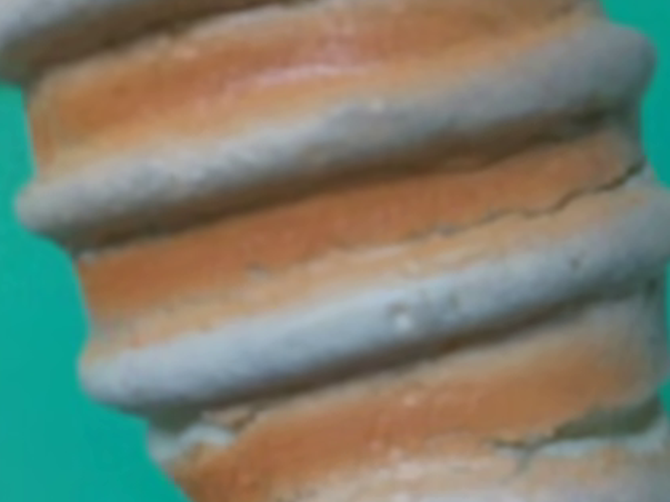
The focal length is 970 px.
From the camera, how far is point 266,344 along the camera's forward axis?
0.245 feet

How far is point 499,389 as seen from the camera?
0.246 ft

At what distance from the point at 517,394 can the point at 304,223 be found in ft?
0.07

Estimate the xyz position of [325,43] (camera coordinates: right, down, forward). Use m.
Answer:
(-0.001, -0.016, 0.074)

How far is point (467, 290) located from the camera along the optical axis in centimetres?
7.2

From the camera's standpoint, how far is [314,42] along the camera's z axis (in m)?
0.07

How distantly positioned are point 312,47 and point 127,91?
0.01 metres

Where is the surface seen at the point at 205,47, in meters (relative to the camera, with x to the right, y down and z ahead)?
(-0.010, -0.016, 0.076)

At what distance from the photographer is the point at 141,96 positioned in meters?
0.08

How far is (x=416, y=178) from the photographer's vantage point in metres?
0.07

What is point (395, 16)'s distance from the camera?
0.07 metres

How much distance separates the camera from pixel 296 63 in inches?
2.96

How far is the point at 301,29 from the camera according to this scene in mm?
75

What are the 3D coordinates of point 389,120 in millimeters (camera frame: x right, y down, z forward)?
(4, -10, 72)
